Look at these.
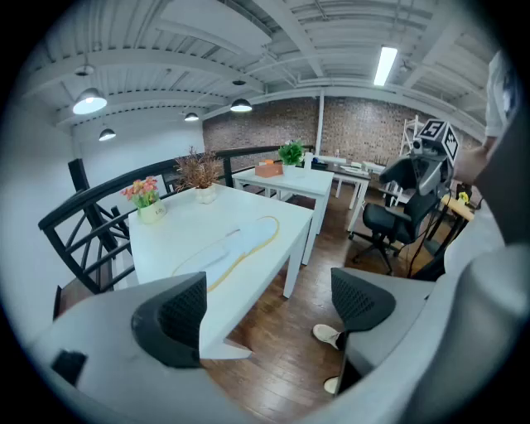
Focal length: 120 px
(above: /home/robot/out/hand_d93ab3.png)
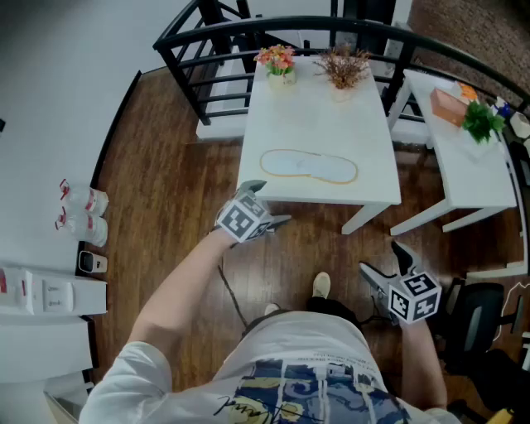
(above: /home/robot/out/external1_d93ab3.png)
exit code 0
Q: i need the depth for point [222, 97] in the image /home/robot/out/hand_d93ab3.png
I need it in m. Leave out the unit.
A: 4.21
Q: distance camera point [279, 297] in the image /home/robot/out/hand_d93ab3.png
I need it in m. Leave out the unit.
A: 0.89
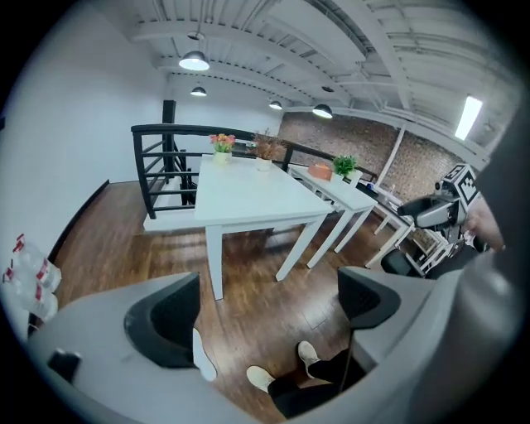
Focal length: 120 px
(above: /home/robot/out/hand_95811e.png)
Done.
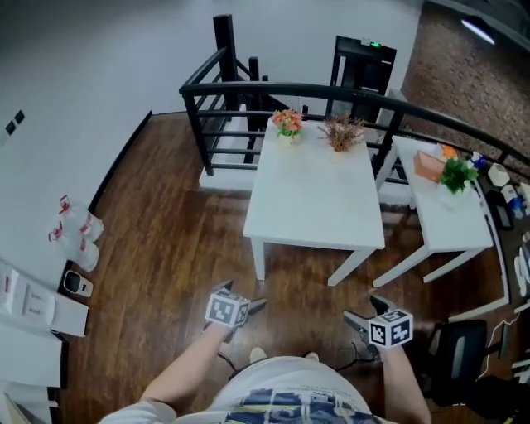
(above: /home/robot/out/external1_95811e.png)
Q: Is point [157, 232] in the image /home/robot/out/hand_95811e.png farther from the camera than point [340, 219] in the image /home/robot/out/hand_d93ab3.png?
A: No
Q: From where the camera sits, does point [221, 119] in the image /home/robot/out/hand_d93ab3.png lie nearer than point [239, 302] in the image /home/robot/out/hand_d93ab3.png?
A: No
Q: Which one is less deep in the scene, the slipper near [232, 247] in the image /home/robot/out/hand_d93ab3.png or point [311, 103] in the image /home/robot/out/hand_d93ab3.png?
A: slipper near [232, 247] in the image /home/robot/out/hand_d93ab3.png
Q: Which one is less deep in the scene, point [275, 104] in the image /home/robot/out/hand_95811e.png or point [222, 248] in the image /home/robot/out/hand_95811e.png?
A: point [222, 248] in the image /home/robot/out/hand_95811e.png
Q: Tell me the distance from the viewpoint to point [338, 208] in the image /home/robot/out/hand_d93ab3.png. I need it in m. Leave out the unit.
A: 2.20
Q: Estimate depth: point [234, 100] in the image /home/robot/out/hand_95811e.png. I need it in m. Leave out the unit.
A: 4.09
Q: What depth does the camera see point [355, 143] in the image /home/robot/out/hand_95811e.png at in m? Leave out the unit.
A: 3.69
